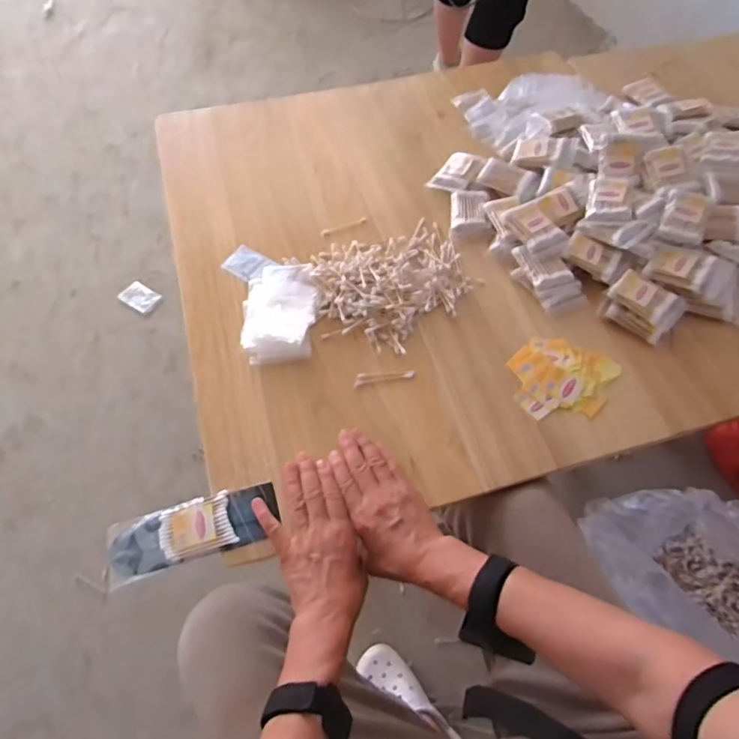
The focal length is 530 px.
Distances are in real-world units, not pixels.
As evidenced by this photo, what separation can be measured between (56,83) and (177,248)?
1.472 metres

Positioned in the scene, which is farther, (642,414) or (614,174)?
(614,174)

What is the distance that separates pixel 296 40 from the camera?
1.878 metres

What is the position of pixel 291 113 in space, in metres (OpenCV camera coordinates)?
(-0.136, -0.446, 0.922)

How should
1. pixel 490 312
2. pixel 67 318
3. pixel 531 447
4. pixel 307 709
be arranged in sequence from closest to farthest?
pixel 307 709, pixel 531 447, pixel 490 312, pixel 67 318

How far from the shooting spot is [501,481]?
0.597 metres

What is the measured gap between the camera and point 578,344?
0.704 metres

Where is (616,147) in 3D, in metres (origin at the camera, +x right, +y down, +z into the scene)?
(0.359, -0.323, 0.770)

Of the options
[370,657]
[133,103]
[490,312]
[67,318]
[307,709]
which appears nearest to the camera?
[307,709]

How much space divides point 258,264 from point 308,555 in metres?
0.410

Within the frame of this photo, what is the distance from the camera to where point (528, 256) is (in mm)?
717

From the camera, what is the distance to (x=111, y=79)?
1778 millimetres

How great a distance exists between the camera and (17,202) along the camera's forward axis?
1492 millimetres

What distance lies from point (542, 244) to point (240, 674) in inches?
25.15

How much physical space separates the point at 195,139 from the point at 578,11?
6.083ft

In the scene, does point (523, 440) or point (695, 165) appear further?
point (695, 165)

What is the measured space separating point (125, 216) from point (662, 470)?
1.497 metres

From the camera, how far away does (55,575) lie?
100.2 centimetres

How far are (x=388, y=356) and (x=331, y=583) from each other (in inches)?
11.30

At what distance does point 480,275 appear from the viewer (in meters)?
0.747

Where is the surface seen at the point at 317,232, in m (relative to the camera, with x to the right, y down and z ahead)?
(-0.077, -0.203, 0.786)

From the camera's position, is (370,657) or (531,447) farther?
(370,657)

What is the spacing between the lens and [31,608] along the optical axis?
38.32 inches
